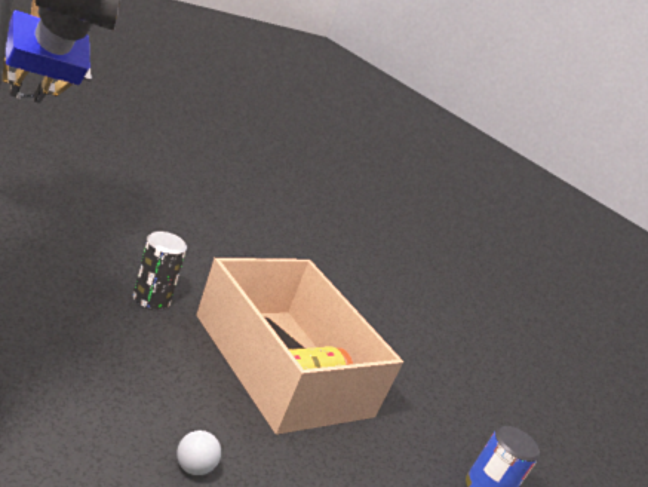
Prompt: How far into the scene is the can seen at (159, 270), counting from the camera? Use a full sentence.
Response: Judging by eye, the can seen at (159, 270) is 44.4 in from the camera.

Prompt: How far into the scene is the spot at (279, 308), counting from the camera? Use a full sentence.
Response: Judging by eye, the spot at (279, 308) is 50.8 in from the camera.

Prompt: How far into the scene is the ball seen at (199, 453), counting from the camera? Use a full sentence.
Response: Judging by eye, the ball seen at (199, 453) is 33.1 in from the camera.

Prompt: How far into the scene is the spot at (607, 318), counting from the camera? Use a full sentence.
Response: Judging by eye, the spot at (607, 318) is 74.8 in from the camera.

